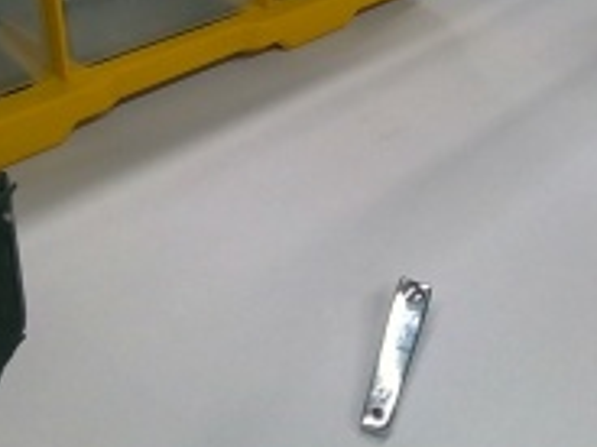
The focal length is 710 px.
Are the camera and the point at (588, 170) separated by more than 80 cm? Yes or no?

no

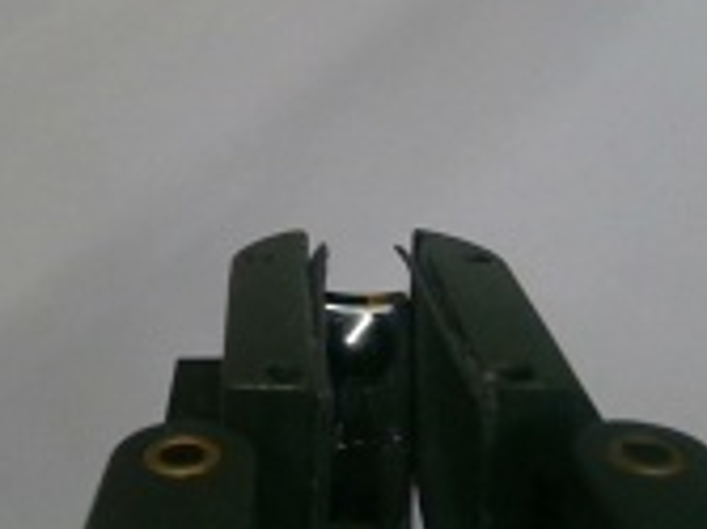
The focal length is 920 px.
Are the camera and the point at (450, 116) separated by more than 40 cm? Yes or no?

no

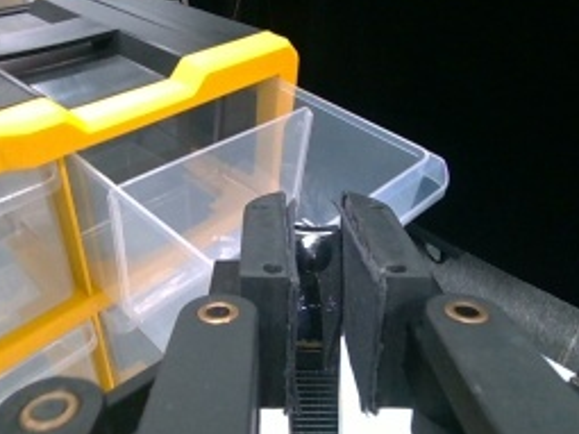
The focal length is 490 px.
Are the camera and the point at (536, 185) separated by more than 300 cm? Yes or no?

no

